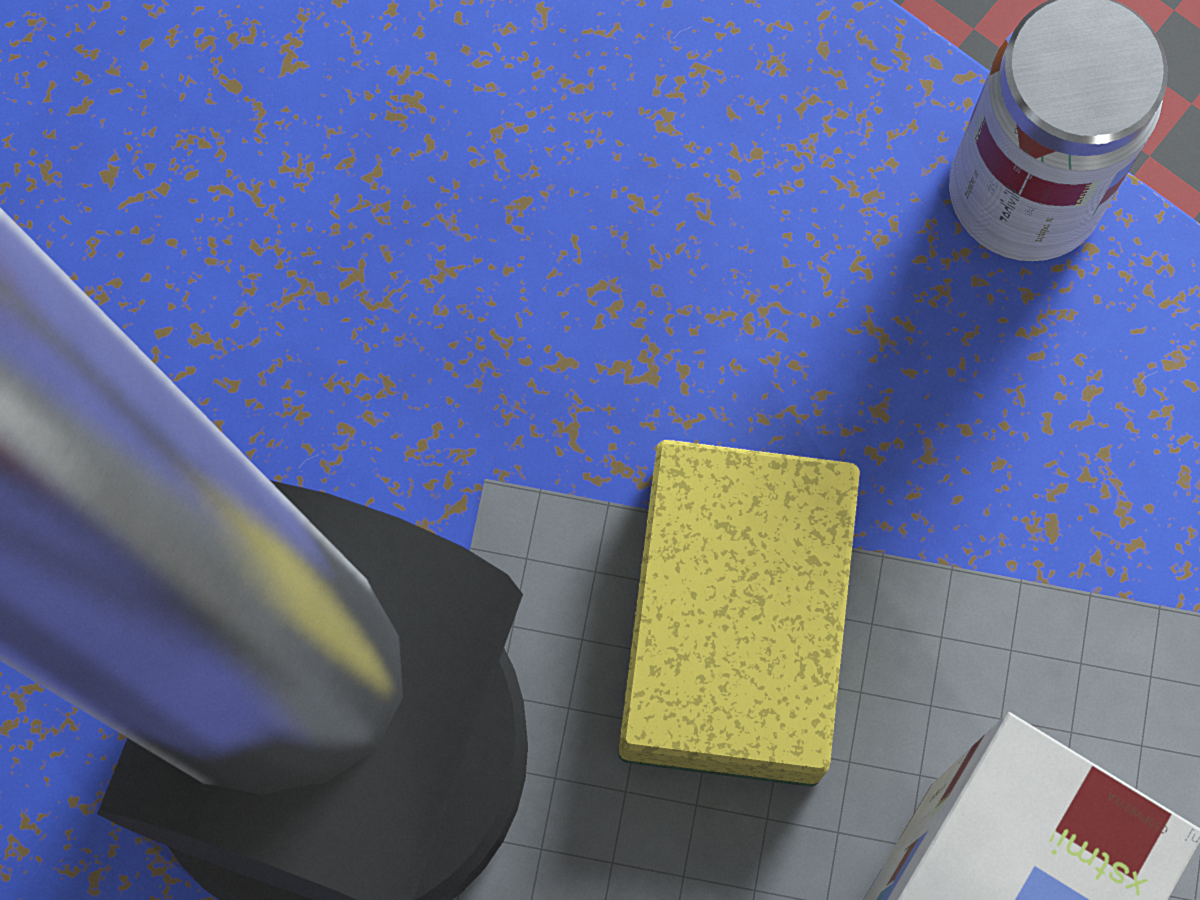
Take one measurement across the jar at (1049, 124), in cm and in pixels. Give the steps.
Actual size ≈ 5.9 cm
Endpoints: (979, 95), (1135, 159)
Apparent size = √((1135 − 979)² + (159 − 95)²) = 169 px
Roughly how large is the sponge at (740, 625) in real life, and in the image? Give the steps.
Actual size ≈ 11.7 cm
Endpoints: (722, 774), (762, 452)
Apparent size = √((762 − 722)² + (774 − 452)²) = 324 px
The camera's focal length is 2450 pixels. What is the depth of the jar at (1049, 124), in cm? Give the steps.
Distance from the camera = focal length × actual size / apparent size = 2450 × 5.9 / 169 = 85.5 cm
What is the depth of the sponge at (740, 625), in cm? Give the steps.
Distance from the camera = focal length × actual size / apparent size = 2450 × 11.7 / 324 = 88.5 cm
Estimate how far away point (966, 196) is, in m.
0.924
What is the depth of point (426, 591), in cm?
75.7
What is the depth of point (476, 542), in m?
0.913
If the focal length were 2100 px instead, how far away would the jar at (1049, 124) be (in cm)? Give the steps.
Distance from the camera = focal length × actual size / apparent size = 2100 × 5.9 / 169 = 73.3 cm
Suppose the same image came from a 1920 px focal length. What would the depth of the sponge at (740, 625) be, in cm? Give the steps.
Distance from the camera = focal length × actual size / apparent size = 1920 × 11.7 / 324 = 69.3 cm
